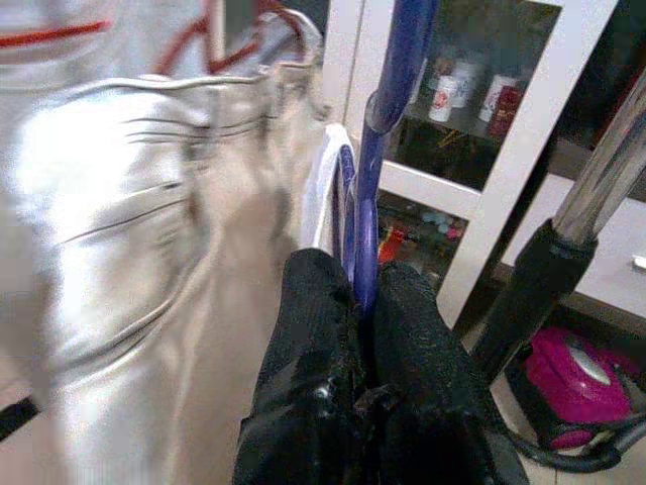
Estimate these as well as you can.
The distance between the camera and point 542,317 comes out to 21.5 centimetres.
Of the pair point 481,263 and point 525,86, the one farther out is point 481,263.
Of point 30,83 and point 522,341, the one with the larger depth is point 30,83.
The vector from point 525,86 to point 452,208 has a length of 24.6 centimetres.
The distance between the camera and point 470,209 comes out to 78.7 centimetres.
From point 542,317 to point 470,209 it is 60.5 centimetres.
